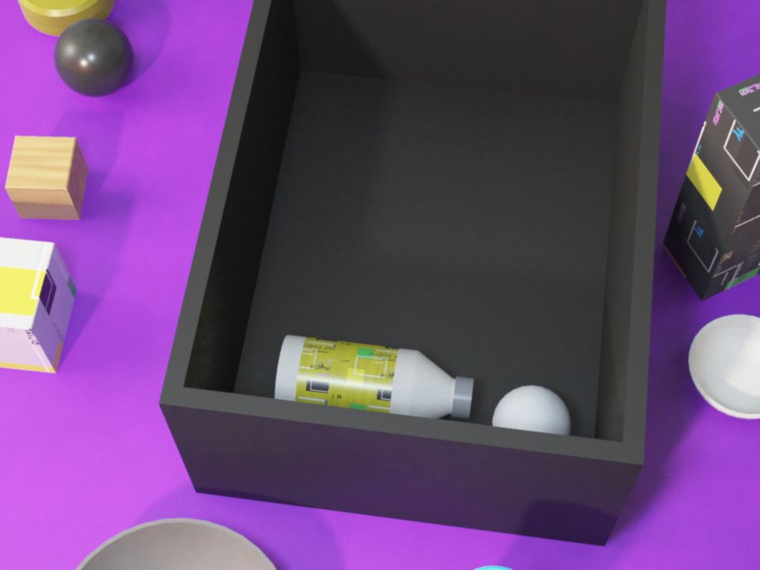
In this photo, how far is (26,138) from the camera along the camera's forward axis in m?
1.06

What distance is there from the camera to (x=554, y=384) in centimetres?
100.2

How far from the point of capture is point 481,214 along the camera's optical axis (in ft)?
3.52

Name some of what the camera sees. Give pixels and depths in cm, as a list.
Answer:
- ball [93,57]: 108.2 cm
- cube [47,177]: 104.0 cm

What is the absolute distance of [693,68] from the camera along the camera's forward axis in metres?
1.14

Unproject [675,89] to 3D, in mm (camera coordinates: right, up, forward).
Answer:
(254, 168, 1132)

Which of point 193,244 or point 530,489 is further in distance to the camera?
point 193,244

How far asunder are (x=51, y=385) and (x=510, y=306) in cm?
36.1

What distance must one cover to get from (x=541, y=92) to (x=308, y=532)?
427 mm

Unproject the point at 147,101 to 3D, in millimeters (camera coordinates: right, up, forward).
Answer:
(-200, 158, 1133)

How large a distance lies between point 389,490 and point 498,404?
0.11 m

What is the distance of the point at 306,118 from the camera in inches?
44.06

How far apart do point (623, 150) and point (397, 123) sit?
7.92 inches

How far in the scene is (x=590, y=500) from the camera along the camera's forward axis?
0.86 meters

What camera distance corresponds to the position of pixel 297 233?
106.6cm

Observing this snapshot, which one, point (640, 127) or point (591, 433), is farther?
point (591, 433)

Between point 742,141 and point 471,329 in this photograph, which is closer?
point 742,141

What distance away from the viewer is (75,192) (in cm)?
106.1
